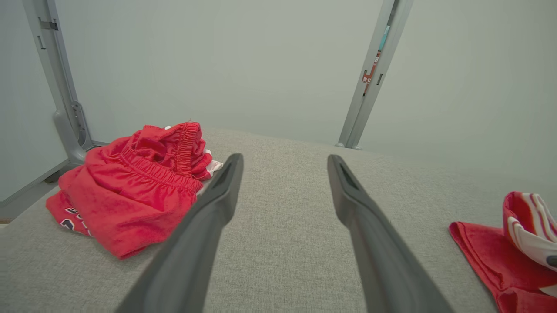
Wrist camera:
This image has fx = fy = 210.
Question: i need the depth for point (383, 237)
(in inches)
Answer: The camera is separated from point (383, 237) by 2.5 inches.

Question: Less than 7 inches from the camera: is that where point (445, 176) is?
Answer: no

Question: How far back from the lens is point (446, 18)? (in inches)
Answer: The camera is separated from point (446, 18) by 22.8 inches.

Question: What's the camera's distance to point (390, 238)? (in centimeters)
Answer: Looking through the camera, point (390, 238) is about 6.3 centimeters away.

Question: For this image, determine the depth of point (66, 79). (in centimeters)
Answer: In camera coordinates, point (66, 79) has a depth of 69.5 centimeters.

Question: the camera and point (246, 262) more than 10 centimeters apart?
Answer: yes

